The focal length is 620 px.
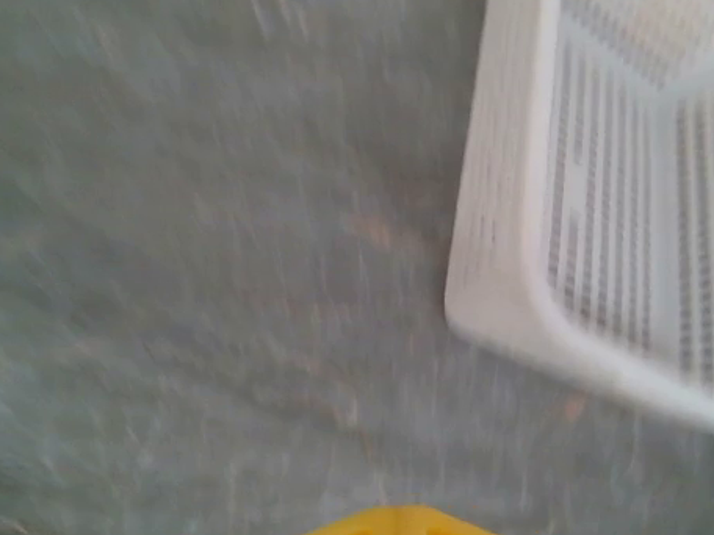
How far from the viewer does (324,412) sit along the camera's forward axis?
0.285 meters

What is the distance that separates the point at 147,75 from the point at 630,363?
24.7 centimetres

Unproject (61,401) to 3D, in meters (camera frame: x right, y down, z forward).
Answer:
(-0.110, 0.050, 0.233)

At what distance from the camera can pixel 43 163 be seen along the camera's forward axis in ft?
0.843

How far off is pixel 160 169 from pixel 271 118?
0.067 metres

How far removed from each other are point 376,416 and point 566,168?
0.763 ft

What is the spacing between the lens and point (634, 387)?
9.69 inches

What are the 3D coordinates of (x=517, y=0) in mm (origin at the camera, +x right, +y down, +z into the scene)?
(93, -154, 361)

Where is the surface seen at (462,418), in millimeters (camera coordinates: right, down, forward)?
(57, 81, 324)

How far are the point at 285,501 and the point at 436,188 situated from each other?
0.641 feet

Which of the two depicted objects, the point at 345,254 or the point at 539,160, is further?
the point at 345,254

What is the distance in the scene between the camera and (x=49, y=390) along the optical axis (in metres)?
0.232

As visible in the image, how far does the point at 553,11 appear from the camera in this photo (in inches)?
11.23

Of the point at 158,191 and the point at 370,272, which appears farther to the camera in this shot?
the point at 370,272

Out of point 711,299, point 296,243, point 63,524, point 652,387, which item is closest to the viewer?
point 63,524

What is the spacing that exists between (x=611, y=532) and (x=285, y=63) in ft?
1.083

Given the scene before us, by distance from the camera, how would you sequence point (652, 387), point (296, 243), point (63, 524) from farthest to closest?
1. point (296, 243)
2. point (652, 387)
3. point (63, 524)

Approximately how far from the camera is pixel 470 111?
0.399 m

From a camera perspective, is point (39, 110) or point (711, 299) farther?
point (711, 299)

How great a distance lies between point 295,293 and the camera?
29.6cm

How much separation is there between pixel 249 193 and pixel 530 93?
136mm

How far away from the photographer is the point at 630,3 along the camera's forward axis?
18.10 inches

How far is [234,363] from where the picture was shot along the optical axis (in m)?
0.270
